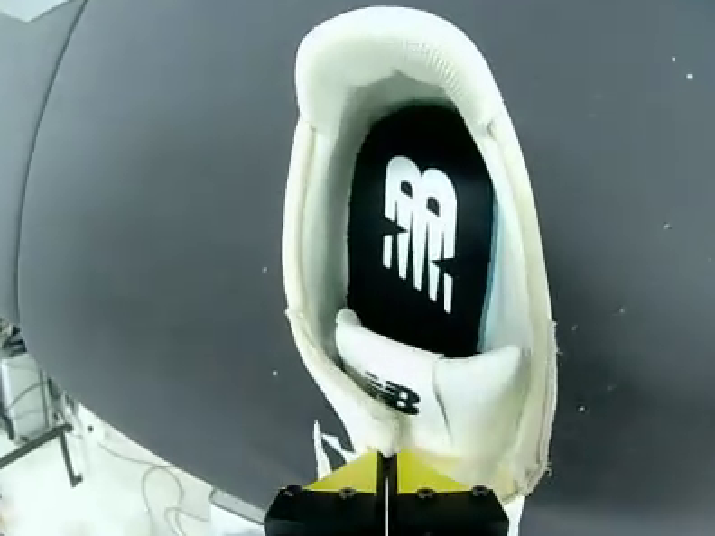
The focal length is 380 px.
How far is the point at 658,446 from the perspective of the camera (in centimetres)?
15.9

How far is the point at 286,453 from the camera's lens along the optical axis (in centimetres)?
21.5

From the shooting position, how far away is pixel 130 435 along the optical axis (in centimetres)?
25.1

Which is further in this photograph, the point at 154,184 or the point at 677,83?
the point at 154,184

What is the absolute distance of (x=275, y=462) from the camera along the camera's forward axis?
21.7cm

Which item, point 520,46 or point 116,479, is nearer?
point 520,46

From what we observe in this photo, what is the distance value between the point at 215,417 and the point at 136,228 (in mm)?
139

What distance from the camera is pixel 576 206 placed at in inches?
6.63

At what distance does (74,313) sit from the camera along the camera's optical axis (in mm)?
257

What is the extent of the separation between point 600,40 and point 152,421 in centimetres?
38.8

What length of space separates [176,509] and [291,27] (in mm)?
1664

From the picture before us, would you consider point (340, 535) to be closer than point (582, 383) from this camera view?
Yes

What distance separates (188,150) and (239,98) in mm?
45

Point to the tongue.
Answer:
[405, 387]

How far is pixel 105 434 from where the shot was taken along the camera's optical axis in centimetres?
127.6

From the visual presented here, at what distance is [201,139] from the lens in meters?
0.21

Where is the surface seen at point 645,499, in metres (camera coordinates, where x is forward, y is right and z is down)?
(0.161, 0.186, 0.145)

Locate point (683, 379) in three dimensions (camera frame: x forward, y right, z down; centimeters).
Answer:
(15.5, 18.9, 5.9)
